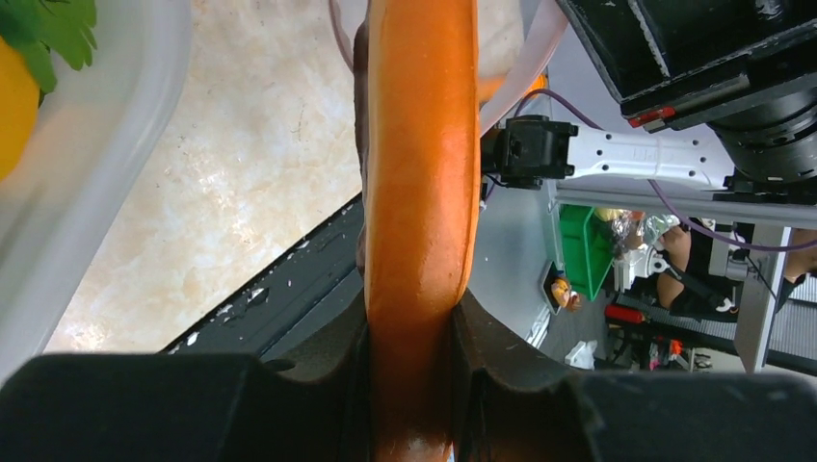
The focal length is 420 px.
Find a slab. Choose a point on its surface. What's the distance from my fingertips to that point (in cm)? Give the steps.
Where the fingertips would meet: at (415, 285), depth ≈ 14.9 cm
Slab: at (419, 173), depth ≈ 10.0 cm
Forward = object depth − fingertip depth = 10.0 − 14.9 = -4.9 cm
Right of the fingertips ≈ 0.1 cm
Down from the fingertips ≈ -3.3 cm
Distance = √(forward² + right² + down²) = √((-4.9)² + 0.1² + (-3.3)²) = 5.9 cm
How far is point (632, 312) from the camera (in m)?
4.656
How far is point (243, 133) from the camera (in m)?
0.344
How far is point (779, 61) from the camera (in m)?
0.172
